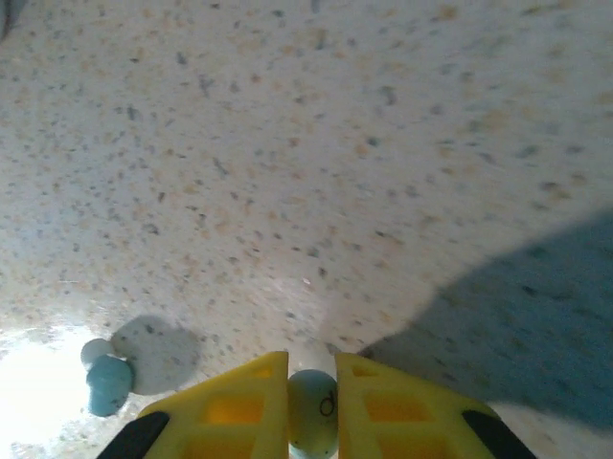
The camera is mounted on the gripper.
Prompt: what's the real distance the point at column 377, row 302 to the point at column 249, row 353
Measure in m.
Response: Straight line: 0.045 m.

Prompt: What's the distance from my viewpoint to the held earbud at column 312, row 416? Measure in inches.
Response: Maybe 3.4 in.

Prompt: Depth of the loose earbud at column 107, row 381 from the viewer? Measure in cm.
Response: It's about 13.2 cm away.

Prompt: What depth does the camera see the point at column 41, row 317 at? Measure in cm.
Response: Depth: 16.4 cm.

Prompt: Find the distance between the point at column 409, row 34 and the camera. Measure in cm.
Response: 8.1 cm from the camera.

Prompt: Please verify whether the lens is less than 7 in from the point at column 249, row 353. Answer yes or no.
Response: yes

